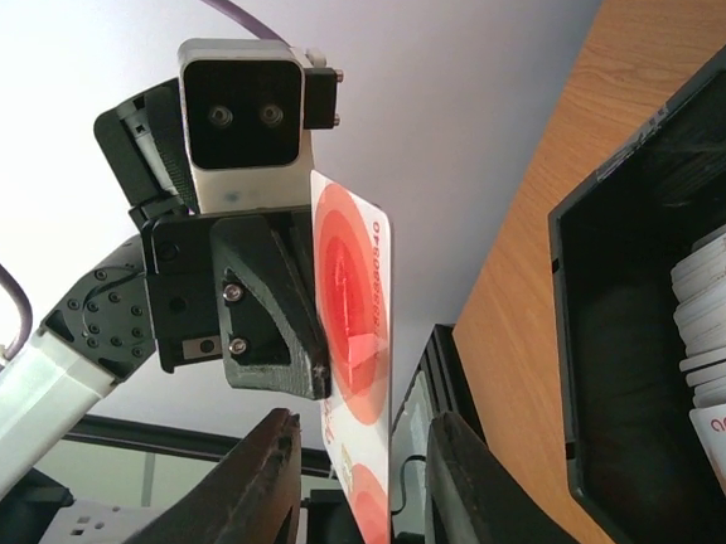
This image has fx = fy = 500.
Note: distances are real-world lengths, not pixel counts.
Between point [429, 346] and point [386, 255], the distance is 23.9 in.
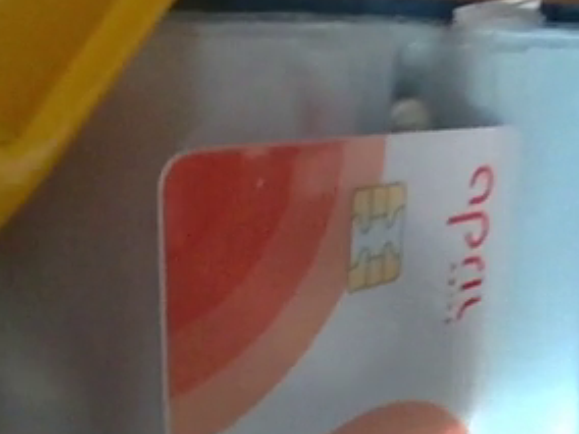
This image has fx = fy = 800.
Between point [382, 408] and point [323, 294], the distance is 0.7 in.
